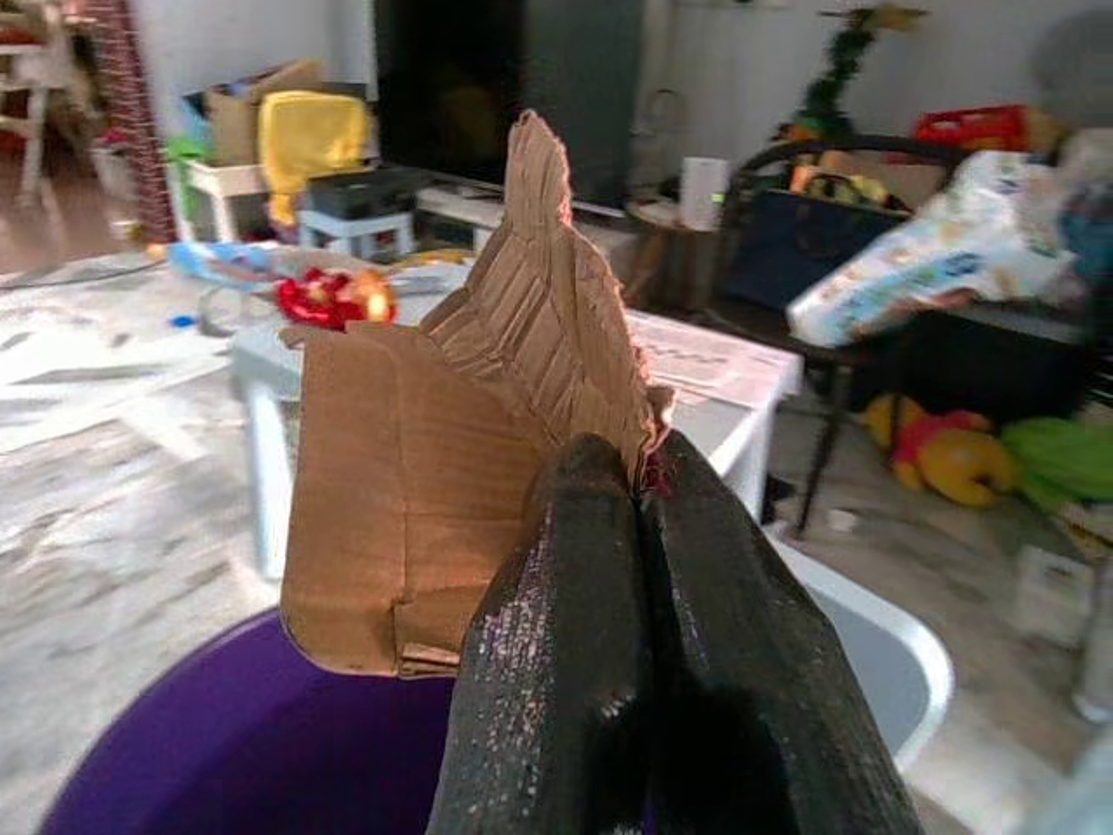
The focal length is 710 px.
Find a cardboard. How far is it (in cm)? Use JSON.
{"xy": [435, 418], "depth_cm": 15.3}
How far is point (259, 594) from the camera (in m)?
1.202
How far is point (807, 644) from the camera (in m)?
0.061
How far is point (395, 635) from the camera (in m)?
0.124
